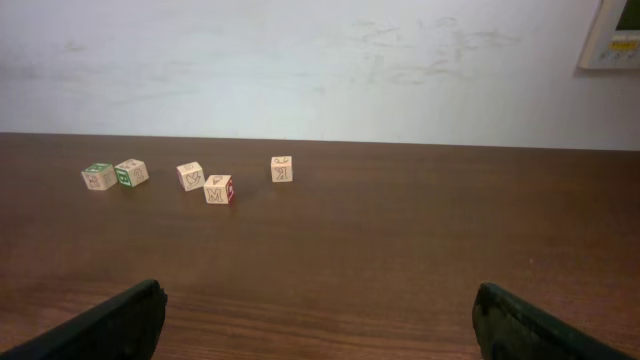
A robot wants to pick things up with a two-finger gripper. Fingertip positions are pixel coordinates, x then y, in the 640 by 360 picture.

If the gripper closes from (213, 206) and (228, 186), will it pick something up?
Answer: Yes

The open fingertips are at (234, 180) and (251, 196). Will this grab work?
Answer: No

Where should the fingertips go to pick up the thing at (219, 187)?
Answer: [[197, 201], [241, 188]]

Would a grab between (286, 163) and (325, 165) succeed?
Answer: No

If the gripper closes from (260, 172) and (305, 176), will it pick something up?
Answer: Yes

